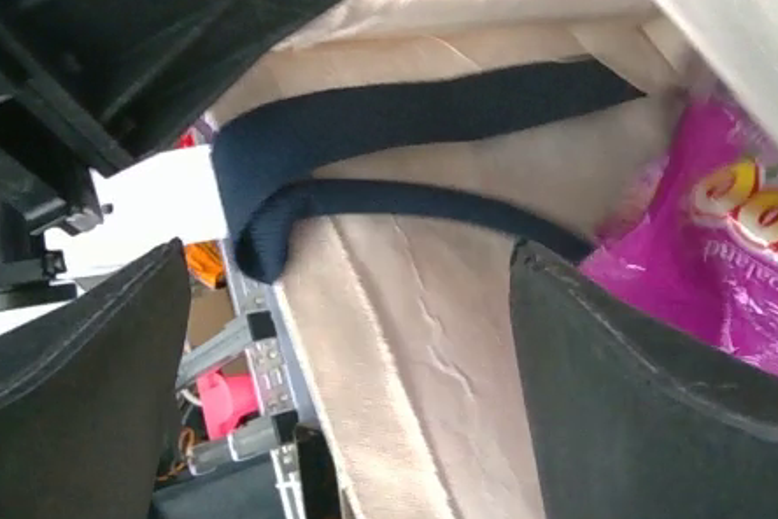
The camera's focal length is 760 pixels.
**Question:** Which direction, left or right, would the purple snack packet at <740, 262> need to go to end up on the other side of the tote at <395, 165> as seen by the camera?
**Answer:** left

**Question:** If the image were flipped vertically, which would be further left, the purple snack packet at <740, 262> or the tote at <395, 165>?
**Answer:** the tote

